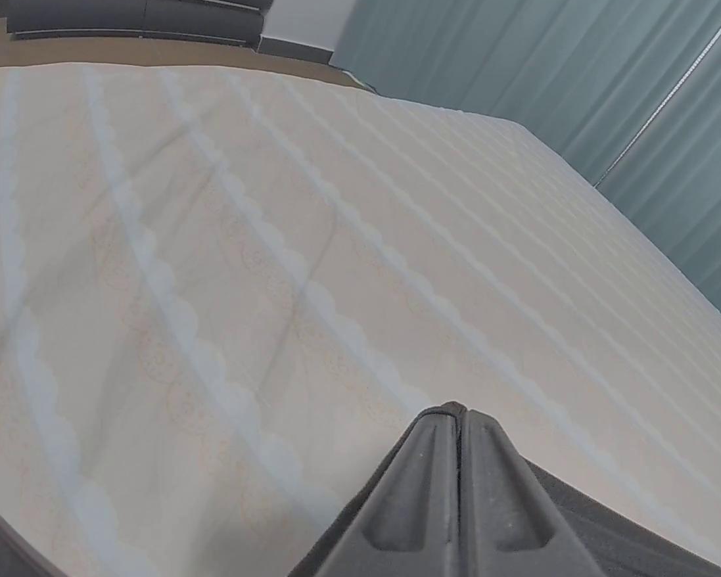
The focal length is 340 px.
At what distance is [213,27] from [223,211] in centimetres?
172.3

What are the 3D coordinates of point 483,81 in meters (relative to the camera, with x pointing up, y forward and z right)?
(0.915, 1.264, 0.502)

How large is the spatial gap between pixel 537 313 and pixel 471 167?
27.3 centimetres

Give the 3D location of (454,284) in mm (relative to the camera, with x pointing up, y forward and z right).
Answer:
(2, 271, 75)

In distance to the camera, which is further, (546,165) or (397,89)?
(397,89)

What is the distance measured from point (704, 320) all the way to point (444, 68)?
1.494m

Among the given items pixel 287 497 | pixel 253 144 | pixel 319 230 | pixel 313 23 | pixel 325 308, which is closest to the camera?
pixel 287 497

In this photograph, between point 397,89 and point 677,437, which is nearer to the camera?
point 677,437

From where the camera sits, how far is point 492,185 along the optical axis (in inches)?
17.90

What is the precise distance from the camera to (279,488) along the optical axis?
141 millimetres

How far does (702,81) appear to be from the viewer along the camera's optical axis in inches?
24.93

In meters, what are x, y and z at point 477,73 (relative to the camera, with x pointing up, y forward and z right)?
(0.959, 1.272, 0.477)

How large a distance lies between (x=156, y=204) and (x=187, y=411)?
0.134m

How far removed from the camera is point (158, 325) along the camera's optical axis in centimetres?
16.7

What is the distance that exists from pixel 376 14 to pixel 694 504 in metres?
2.207

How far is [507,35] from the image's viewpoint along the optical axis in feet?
3.642

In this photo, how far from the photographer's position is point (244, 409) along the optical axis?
6.26 inches

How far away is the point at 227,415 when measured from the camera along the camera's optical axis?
15.5 cm

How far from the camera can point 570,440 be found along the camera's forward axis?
203 millimetres

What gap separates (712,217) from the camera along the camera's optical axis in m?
0.771

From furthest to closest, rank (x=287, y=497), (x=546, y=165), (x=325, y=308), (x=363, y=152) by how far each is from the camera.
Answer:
(x=546, y=165) → (x=363, y=152) → (x=325, y=308) → (x=287, y=497)

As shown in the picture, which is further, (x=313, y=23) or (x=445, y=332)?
(x=313, y=23)

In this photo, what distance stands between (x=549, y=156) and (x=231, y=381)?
3.118ft
